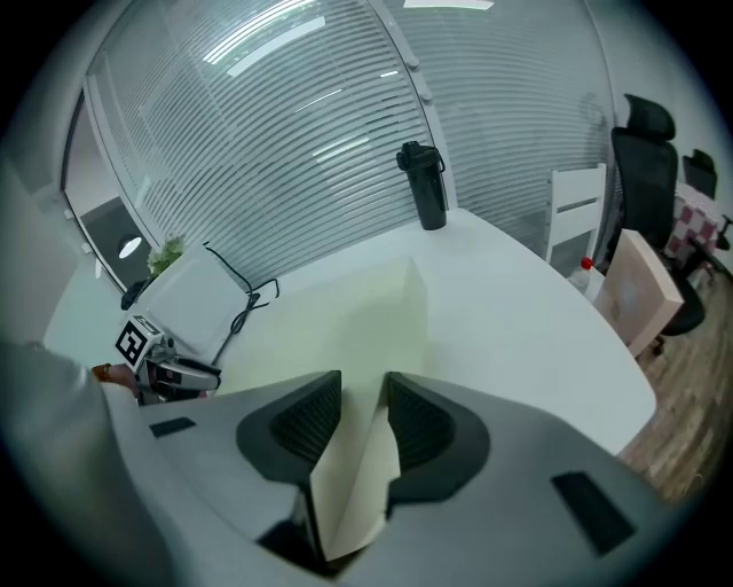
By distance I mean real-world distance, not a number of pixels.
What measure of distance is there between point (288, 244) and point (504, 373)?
60.6cm

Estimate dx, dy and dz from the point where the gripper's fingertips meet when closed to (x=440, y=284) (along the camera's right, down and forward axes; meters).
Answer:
(0.130, -0.063, 0.173)

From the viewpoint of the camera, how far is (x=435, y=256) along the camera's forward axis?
0.34 m

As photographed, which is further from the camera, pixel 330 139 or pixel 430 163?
pixel 330 139

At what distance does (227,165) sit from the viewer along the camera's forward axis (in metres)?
0.36

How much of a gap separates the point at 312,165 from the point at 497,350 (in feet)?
1.82

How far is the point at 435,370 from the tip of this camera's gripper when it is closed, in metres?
0.13

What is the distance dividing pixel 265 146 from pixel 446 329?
1.971 ft

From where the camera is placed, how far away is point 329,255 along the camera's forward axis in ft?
1.81

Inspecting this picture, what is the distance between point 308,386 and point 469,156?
2.037ft

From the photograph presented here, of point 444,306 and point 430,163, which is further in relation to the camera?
point 430,163

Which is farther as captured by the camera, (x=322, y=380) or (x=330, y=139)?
(x=330, y=139)

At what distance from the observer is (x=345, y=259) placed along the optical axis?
0.47 meters

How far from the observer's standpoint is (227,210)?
43.7 cm

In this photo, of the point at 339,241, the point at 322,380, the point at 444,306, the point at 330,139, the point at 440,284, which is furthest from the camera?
the point at 339,241

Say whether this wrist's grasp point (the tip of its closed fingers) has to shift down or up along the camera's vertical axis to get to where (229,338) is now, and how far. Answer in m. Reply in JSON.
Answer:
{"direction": "down", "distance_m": 0.085}

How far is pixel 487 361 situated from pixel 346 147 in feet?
1.76

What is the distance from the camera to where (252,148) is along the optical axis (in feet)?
1.13

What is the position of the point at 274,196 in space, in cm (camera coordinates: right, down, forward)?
(-27.2, -27.5, 43.5)

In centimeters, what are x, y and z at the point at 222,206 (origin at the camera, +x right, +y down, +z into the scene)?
(-46.5, -26.9, 42.8)

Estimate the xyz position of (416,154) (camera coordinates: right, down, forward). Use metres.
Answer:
(0.103, -0.288, 0.303)

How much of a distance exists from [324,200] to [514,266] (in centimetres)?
48.1

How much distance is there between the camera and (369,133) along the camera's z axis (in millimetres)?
354

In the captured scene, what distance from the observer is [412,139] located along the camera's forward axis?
0.36 meters

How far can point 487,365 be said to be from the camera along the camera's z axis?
0.543ft

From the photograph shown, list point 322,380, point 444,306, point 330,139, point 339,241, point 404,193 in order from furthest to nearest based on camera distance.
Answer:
point 339,241 → point 404,193 → point 330,139 → point 444,306 → point 322,380

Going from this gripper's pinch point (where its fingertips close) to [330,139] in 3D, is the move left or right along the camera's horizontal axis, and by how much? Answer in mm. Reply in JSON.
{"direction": "left", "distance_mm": 89}
